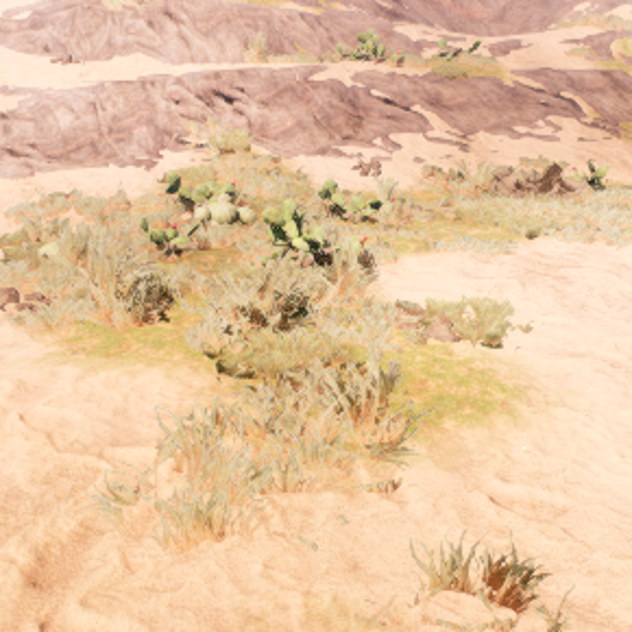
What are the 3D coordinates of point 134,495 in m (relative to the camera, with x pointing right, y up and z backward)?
(-0.61, -0.60, -2.38)

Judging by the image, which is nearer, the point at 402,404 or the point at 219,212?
the point at 402,404

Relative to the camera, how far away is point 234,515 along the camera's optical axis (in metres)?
2.29

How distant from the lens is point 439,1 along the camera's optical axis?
59.2ft

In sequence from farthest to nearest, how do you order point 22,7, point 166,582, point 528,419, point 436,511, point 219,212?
point 22,7 → point 219,212 → point 528,419 → point 436,511 → point 166,582

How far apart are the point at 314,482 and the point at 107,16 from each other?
12337 mm

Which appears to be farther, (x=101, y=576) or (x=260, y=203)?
(x=260, y=203)

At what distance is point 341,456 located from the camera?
2644 millimetres

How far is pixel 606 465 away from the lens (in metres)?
2.57

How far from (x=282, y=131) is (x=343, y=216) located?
326 centimetres

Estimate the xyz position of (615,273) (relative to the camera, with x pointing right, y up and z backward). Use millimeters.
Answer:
(2241, 322, -5181)

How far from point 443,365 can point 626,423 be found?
90cm

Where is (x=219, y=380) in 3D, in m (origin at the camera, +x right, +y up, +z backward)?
(-0.47, -0.31, -3.38)

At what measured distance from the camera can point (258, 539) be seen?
2.17 meters

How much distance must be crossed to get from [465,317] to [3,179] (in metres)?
6.99

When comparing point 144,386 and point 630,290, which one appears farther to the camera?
point 630,290

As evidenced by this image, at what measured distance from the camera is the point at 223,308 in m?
3.96

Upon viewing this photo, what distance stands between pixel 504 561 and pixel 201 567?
34.2 inches

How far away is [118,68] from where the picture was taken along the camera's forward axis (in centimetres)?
1100

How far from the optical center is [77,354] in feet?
12.4

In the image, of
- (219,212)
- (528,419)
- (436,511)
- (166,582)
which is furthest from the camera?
(219,212)

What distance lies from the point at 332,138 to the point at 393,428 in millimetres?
7913

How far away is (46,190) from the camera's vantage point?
28.3 feet
